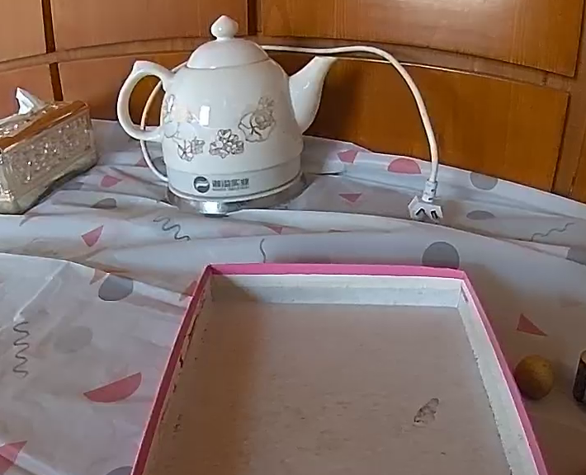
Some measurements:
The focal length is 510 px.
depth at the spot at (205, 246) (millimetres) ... 426
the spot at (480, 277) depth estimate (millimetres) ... 398
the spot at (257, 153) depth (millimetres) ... 499
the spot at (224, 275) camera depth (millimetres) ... 363
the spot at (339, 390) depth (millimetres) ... 286
